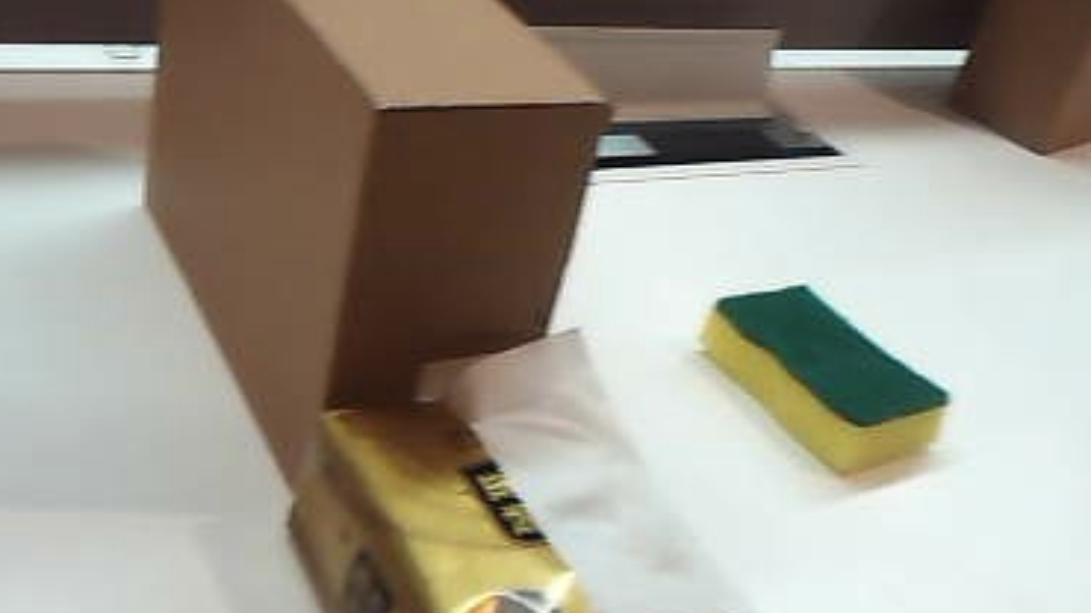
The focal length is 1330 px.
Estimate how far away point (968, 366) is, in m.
0.729
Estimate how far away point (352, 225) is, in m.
0.441
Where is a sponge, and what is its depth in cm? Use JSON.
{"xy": [862, 411], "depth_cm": 60.9}
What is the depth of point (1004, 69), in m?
1.077
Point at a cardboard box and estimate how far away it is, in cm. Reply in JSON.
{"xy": [370, 139], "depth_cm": 42.6}
